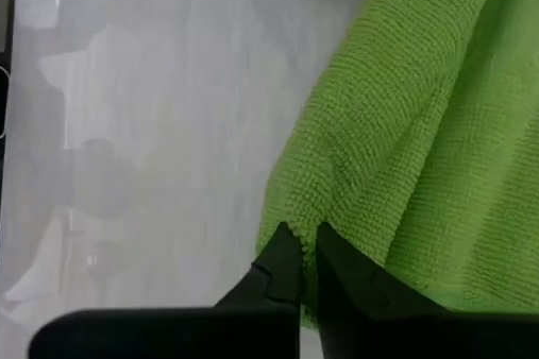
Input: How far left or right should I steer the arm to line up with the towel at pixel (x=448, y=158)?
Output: Right by 49 mm.
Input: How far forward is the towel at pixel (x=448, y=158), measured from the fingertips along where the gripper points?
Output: Roughly 19 mm.
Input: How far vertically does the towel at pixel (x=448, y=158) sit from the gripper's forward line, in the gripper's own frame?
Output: Up by 19 mm.
